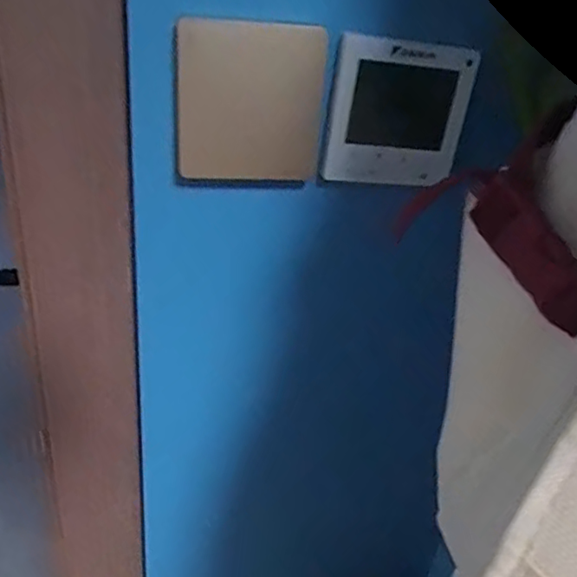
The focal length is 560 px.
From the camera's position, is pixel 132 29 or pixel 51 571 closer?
pixel 132 29

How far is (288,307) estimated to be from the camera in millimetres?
455

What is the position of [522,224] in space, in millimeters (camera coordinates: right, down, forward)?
(89, -24, 215)

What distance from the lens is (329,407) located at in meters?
0.529

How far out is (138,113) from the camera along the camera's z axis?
1.076ft

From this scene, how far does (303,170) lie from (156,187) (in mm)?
93

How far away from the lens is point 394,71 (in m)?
0.332

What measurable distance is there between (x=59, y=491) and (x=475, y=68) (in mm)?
1309

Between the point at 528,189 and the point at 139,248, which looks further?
the point at 139,248

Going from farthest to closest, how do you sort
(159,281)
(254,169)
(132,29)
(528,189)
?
(159,281), (254,169), (132,29), (528,189)

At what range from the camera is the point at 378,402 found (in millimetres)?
533

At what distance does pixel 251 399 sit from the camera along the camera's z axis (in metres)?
0.500

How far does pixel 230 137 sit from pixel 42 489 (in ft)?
4.277

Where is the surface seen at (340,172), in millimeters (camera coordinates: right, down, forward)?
(33, -74, 359)

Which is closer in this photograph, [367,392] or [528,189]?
[528,189]

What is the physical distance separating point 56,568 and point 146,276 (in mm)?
1169

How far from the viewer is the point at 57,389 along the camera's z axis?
119.7cm

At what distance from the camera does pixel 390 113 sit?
34.4cm

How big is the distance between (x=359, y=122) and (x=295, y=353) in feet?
0.706

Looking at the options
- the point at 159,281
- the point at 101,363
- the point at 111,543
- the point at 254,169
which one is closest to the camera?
the point at 254,169

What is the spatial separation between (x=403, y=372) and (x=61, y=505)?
1.086 m

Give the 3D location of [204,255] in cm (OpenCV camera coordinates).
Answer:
(-5.9, -2.3, 39.6)

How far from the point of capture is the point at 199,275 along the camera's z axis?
0.407 meters
